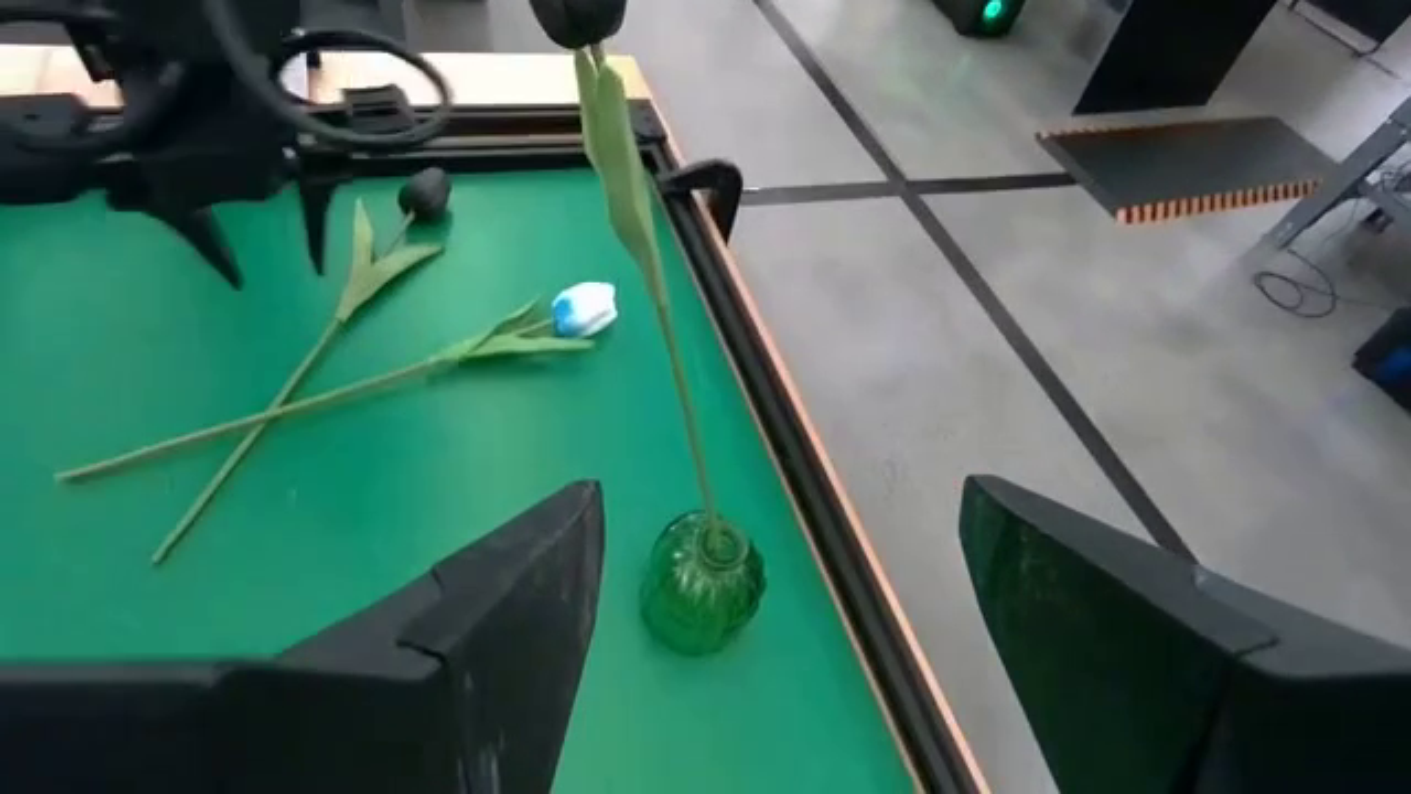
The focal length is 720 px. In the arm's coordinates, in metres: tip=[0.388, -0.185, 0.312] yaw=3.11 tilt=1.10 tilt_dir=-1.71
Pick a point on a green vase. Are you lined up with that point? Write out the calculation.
Green vase: at (704, 585)
Spot straight below the gripper: below the picture
Error right in the picture ≈ 0.040 m
Error up in the picture ≈ 0.113 m
Picture right, in the arm's axes = (cos(yaw), sin(yaw)) = (cos(3.11), sin(3.11)) = (-1.000, 0.032)
Picture up, in the arm's axes = (-sin(yaw), cos(yaw)) = (-0.032, -1.000)
Move = error right × picture right + error up × picture up = 0.040 × (-1.000, 0.032) + 0.113 × (-0.032, -1.000) = (-0.044, -0.112) m
Goal = tip + move = (0.388, -0.185) + (-0.044, -0.112) = (0.344, -0.297) m
Distance to move = √((-0.044)² + (-0.112)²) = 0.120 m
Lined up (within 0.02 m)? 0.120 ≥ 0.02, so no
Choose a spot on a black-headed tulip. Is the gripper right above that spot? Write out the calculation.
Black-headed tulip: at (640, 243)
Spot straight below the gripper: below the picture
Error right in the picture ≈ -0.020 m
Error up in the picture ≈ 0.181 m
Picture right, in the arm's axes = (cos(yaw), sin(yaw)) = (cos(3.11), sin(3.11)) = (-1.000, 0.032)
Picture up, in the arm's axes = (-sin(yaw), cos(yaw)) = (-0.032, -1.000)
Move = error right × picture right + error up × picture up = -0.020 × (-1.000, 0.032) + 0.181 × (-0.032, -1.000) = (0.014, -0.182) m
Goal = tip + move = (0.388, -0.185) + (0.014, -0.182) = (0.402, -0.367) m
Distance to move = √(0.014² + (-0.182)²) = 0.183 m
Lined up (within 0.02 m)? 0.183 ≥ 0.02, so no
